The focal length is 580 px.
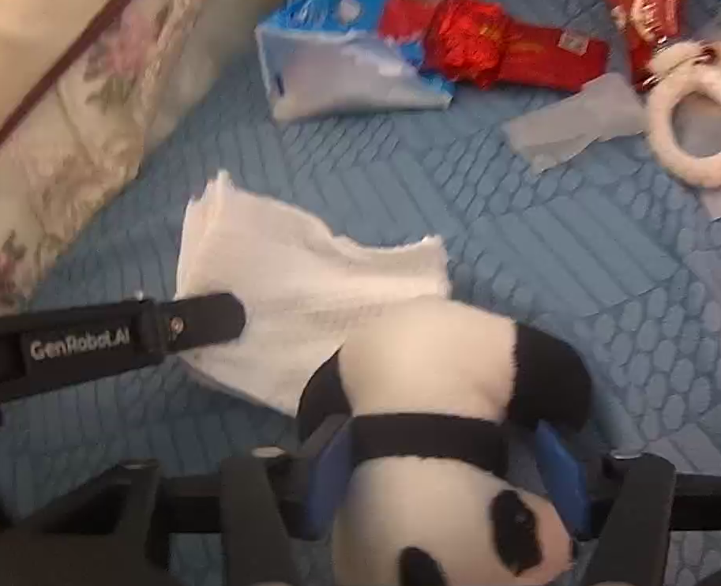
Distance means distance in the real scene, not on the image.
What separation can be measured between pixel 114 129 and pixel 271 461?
0.291 m

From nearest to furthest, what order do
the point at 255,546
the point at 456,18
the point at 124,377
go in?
the point at 255,546, the point at 124,377, the point at 456,18

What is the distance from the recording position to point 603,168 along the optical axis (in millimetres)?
244

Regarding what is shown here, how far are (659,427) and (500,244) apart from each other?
10.0 cm

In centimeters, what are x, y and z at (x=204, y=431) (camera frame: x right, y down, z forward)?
(-6.5, 5.6, 23.1)

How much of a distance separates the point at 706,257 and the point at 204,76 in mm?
316

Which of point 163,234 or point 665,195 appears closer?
point 665,195

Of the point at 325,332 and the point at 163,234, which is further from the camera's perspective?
the point at 163,234

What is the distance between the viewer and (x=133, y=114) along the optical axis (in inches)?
12.55

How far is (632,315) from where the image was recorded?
0.672ft

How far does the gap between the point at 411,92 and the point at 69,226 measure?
0.697 ft

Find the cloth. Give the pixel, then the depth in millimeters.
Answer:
(309, 275), 223 millimeters

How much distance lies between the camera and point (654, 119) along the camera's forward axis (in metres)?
0.239

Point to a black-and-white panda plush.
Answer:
(435, 370)

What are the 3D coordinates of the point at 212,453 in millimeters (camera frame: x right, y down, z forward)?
(-60, 64, 224)

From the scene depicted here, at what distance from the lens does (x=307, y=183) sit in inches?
11.37

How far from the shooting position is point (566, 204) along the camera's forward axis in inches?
9.45

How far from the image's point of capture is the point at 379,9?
30.8cm

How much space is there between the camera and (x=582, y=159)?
0.249m
